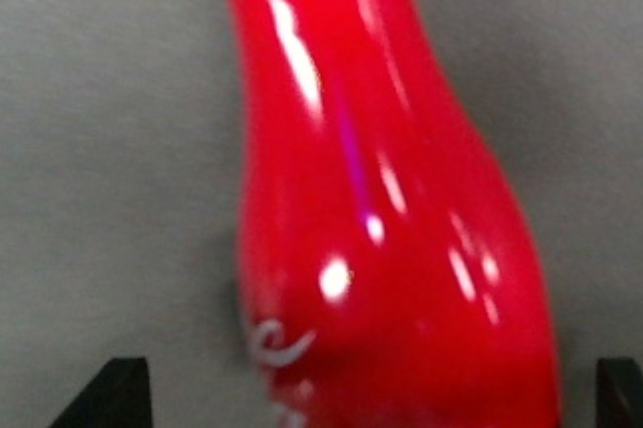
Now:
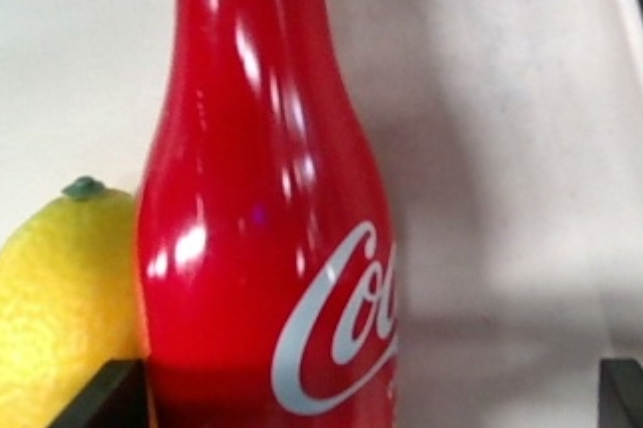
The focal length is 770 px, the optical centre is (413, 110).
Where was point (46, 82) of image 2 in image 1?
out of view
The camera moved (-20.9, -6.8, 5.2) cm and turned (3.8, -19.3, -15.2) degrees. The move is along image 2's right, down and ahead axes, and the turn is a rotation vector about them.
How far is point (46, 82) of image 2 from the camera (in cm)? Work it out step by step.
Same point in image 1: out of view, so can't triangulate
Depth ≈ 20.5 cm
